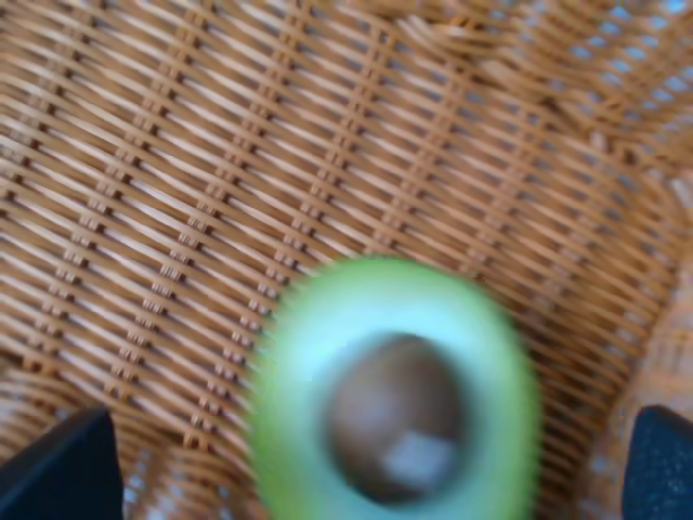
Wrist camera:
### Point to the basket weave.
(217, 163)

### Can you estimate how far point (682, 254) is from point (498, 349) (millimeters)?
87 mm

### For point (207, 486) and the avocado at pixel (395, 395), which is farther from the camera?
point (207, 486)

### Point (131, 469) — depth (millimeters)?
200 mm

